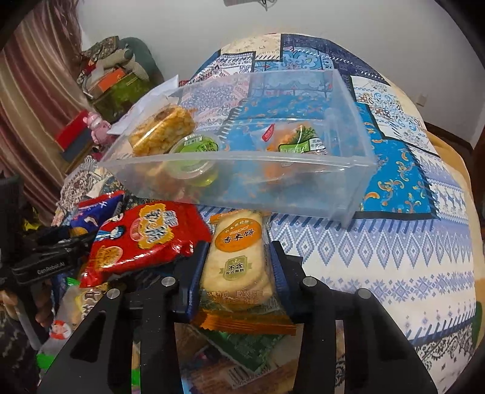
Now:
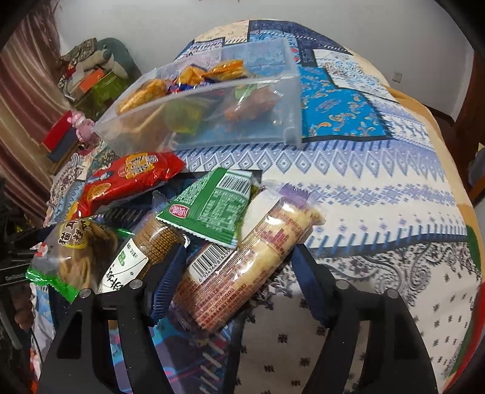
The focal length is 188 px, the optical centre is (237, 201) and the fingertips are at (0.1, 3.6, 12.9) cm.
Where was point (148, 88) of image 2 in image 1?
[168, 120]
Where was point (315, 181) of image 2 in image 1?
[356, 275]
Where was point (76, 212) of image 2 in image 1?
[86, 279]
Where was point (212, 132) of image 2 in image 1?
[244, 189]
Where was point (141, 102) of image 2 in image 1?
[158, 139]
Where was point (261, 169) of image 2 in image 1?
[302, 256]
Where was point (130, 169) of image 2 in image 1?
[145, 231]
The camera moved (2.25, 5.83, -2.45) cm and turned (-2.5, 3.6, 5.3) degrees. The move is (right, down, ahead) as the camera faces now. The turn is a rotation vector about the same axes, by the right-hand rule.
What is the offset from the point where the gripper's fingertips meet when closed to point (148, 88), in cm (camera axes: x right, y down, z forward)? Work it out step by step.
Same point in image 1: (168, 120)
Lens distortion: too large to triangulate
Depth ≈ 18.9 cm
Right of the camera ≈ -11.4 cm
Down from the camera ≈ -14.4 cm
Offset = (right, down, depth) - fingertips = (-11.4, -14.4, 18.9) - (0.1, 3.6, 12.9) = (-11.5, -18.0, 6.0) cm
Is that point where the fingertips would close? no
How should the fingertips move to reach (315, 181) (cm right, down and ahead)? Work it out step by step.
Same point in image 1: (356, 275)
Lens distortion: too large to triangulate
Depth ≈ 14.5 cm
Right of the camera ≈ 6.4 cm
Down from the camera ≈ -1.7 cm
Offset = (right, down, depth) - fingertips = (6.4, -1.7, 14.5) - (0.1, 3.6, 12.9) = (6.3, -5.3, 1.6) cm
Is that point where the fingertips would close? no
